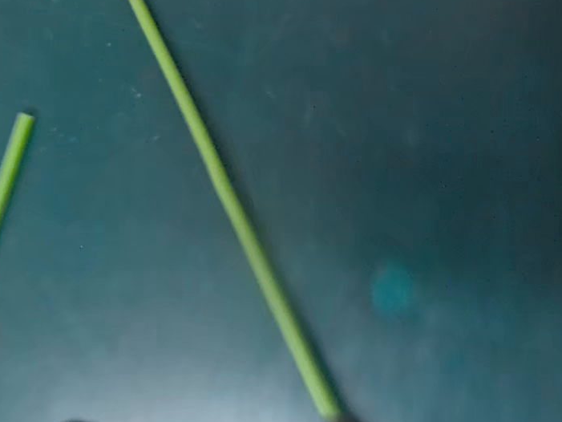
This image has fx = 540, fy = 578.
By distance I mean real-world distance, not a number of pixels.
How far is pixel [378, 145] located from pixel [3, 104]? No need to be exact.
About 14 cm
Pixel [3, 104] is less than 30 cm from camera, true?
Yes
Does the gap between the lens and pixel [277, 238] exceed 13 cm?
Yes
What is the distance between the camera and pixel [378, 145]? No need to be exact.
About 17 cm
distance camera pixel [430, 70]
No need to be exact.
About 17 cm
